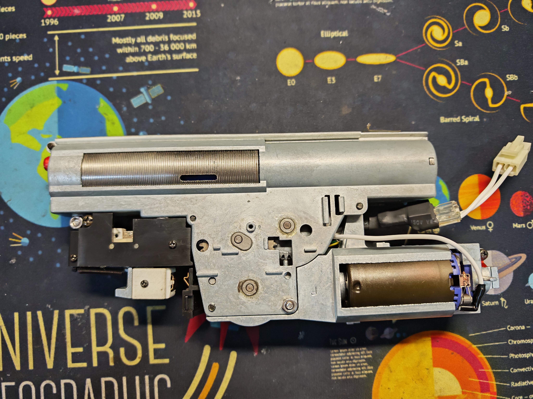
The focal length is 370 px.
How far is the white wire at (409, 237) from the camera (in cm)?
14.6
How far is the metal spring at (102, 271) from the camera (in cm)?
15.6
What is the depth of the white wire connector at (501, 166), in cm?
16.4
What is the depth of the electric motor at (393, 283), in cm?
15.6
